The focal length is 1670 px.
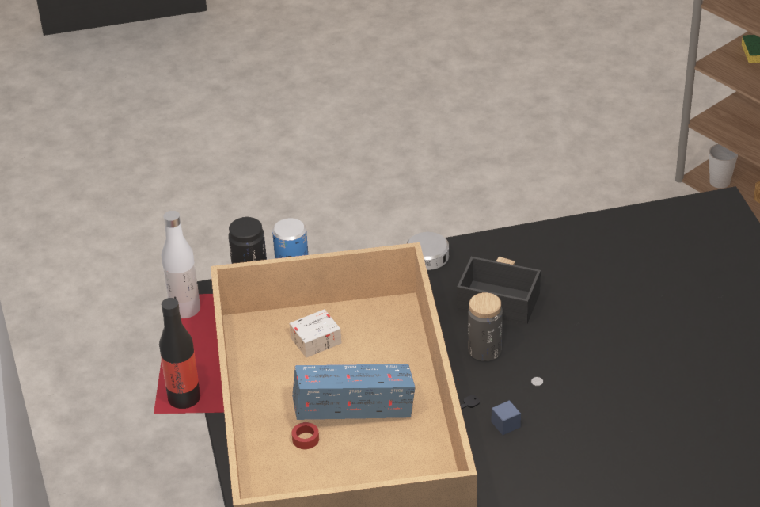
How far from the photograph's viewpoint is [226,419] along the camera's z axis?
2.85m

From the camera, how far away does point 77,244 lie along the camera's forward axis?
438.7 cm

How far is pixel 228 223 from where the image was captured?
4433 mm

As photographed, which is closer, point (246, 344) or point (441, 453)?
point (441, 453)

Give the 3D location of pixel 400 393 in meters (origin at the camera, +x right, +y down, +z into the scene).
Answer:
(0.036, 0.247, 2.959)

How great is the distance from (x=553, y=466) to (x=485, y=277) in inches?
19.29

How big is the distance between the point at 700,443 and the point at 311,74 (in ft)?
7.62

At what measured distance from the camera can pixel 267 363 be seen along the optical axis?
10.243 ft

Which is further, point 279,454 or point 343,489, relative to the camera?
point 279,454

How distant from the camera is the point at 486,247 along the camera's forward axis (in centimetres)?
336.1

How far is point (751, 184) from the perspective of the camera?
4473mm

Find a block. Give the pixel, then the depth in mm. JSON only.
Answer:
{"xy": [506, 417], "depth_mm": 2948}

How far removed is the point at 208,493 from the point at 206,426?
205 mm

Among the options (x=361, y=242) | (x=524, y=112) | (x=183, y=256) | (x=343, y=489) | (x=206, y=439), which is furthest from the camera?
(x=524, y=112)

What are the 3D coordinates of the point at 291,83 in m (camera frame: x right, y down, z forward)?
(-0.260, -0.499, 4.920)

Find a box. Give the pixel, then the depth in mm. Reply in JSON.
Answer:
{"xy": [315, 333], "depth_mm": 3123}

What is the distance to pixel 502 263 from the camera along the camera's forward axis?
3.23 m

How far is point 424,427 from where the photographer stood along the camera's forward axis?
2984mm

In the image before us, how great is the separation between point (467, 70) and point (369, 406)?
215.8cm
